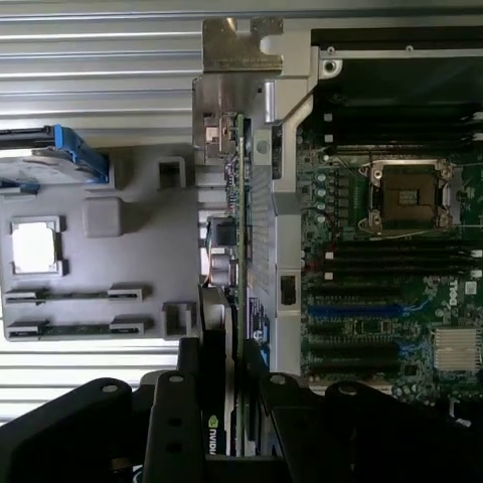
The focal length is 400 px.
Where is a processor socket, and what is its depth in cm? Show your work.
Pixel: (413, 191)
Edge pixels: (368, 197), (453, 197)
Span in the image = 453 - 368 = 85 px
True span ~ 8.4 cm
Depth = focal length * true span / span in the image = 400 * 8.4 / 85 = 39.5 cm
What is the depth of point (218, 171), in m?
0.43
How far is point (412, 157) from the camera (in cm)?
39.8
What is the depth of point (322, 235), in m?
0.41
